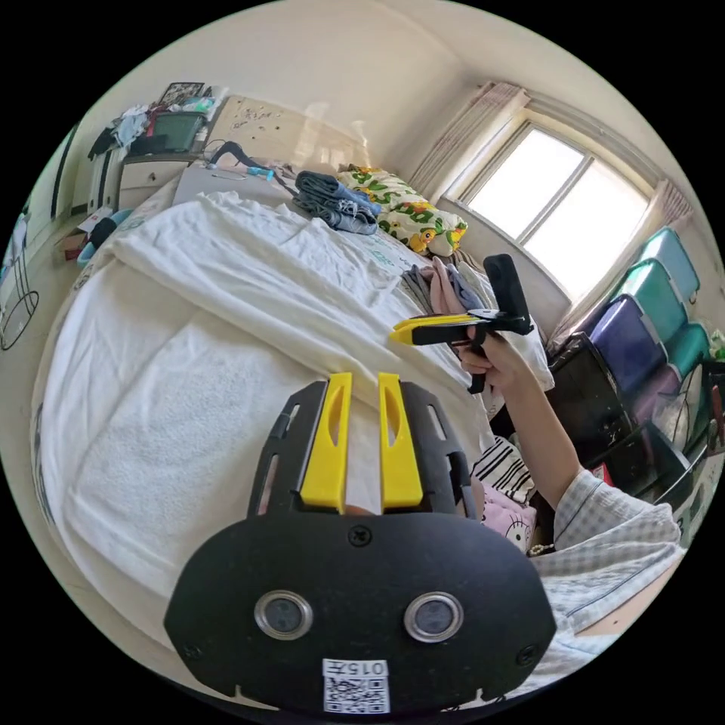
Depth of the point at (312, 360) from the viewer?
approximately 25.1 centimeters
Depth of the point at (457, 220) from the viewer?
approximately 142.8 centimeters
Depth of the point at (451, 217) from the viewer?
approximately 140.7 centimeters
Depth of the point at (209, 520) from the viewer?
approximately 11.2 centimeters
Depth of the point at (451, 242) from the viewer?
approximately 149.2 centimeters
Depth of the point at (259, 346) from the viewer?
approximately 23.0 centimeters
